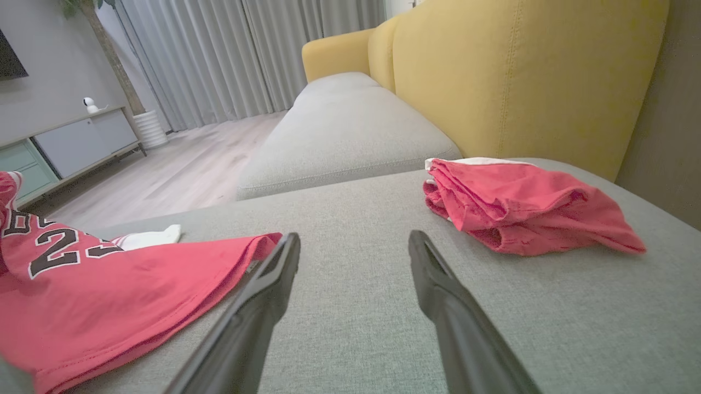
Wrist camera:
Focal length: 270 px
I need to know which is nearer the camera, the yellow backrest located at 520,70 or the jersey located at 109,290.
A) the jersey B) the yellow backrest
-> A
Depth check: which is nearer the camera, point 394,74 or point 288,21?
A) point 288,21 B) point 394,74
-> B
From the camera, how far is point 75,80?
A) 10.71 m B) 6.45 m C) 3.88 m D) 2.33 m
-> D
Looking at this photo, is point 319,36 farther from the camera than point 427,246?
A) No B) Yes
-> B
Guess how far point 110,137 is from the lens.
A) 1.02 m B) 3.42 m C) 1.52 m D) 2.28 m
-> D
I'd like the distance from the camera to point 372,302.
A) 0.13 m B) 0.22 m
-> B
